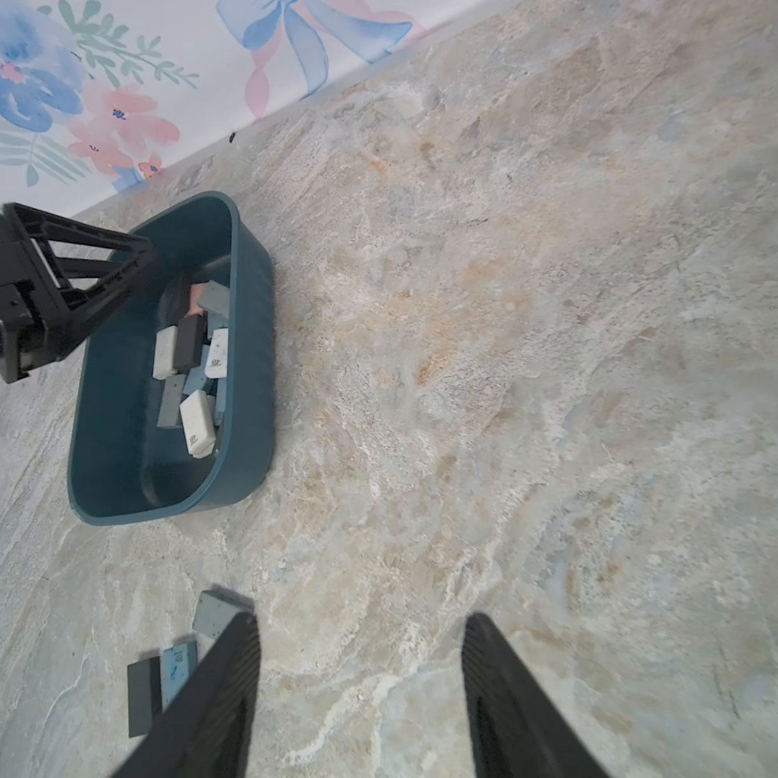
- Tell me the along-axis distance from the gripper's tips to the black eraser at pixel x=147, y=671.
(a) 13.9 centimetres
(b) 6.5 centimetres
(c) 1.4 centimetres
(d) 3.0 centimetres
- a
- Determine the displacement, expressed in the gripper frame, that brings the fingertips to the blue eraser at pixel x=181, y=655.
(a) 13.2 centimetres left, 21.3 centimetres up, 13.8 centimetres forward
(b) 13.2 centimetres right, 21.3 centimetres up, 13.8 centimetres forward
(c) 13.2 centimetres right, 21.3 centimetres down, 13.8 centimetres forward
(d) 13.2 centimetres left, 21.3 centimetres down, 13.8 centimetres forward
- d
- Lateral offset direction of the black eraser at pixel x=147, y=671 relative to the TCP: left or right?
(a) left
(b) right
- a
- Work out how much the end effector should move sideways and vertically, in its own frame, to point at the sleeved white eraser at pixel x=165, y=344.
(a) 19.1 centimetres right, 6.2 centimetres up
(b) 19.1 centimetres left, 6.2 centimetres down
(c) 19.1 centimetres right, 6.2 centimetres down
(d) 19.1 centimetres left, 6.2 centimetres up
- b
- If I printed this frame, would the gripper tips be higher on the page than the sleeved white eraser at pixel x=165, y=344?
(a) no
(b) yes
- a
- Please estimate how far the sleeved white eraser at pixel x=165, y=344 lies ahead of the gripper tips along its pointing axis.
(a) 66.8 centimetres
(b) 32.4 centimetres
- b
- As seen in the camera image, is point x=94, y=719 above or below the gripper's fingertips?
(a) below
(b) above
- a
